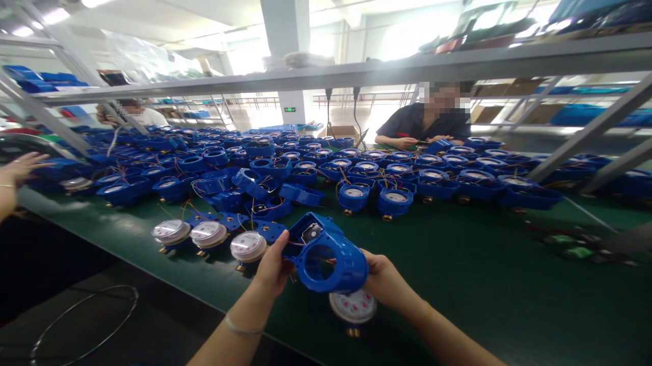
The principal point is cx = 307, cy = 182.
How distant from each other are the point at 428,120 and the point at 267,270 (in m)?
1.252

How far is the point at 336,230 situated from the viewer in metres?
0.273

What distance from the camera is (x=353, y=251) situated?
22.6 cm

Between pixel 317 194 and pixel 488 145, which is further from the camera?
pixel 488 145

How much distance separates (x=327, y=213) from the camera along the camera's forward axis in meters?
0.546

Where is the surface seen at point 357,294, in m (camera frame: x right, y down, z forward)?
(0.078, 0.234, 0.257)

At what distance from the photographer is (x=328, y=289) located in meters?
0.194

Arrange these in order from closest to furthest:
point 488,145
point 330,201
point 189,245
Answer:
point 189,245
point 330,201
point 488,145

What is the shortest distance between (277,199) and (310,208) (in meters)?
0.124

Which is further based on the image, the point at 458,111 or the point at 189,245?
the point at 458,111

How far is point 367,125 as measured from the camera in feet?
24.582

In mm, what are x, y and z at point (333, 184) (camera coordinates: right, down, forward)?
(99, 3, 647)

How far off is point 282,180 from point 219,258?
1.155 feet

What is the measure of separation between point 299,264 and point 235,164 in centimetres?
68.5

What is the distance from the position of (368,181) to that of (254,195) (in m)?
0.379

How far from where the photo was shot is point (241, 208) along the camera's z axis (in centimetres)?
54.8

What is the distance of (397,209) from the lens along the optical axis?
448mm

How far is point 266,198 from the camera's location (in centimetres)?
53.6

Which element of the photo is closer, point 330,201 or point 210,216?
point 210,216

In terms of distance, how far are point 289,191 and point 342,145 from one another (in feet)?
2.309

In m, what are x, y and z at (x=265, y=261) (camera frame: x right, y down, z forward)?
(-0.069, 0.169, 0.266)

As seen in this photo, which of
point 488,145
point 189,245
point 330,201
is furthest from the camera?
point 488,145

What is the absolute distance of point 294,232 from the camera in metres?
0.302
